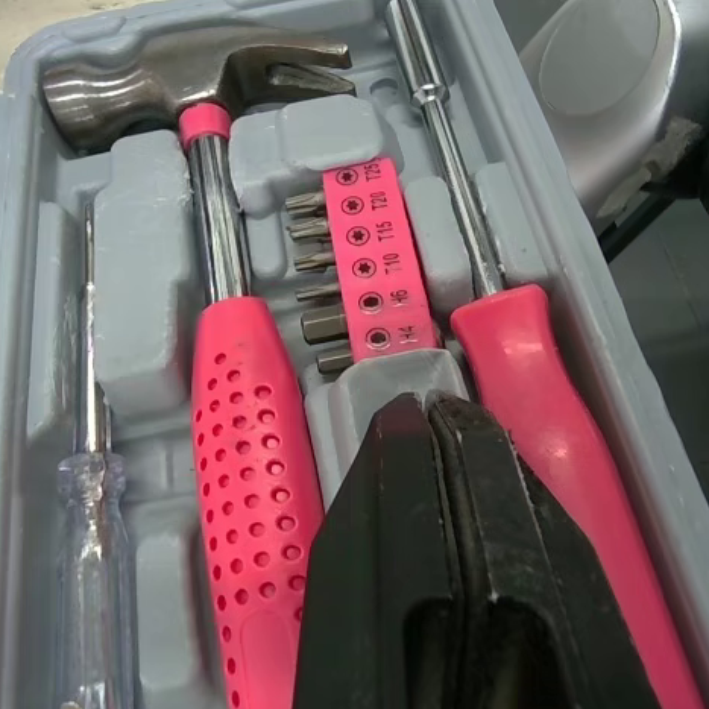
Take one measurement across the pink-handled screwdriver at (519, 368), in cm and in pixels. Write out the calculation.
Actual size ~ 1.5 cm
Edge pixels: (479, 385), (558, 353)
Apparent size = sqrt((558 - 479)**2 + (385 - 353)**2) = 85 px
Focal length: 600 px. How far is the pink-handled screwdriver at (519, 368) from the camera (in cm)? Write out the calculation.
Depth = focal length * actual size / apparent size = 600 * 1.5 / 85 = 10.6 cm
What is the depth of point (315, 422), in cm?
10.7
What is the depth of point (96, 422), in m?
0.11
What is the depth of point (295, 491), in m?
0.10
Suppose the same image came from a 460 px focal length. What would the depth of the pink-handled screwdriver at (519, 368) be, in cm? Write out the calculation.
Depth = focal length * actual size / apparent size = 460 * 1.5 / 85 = 8.1 cm
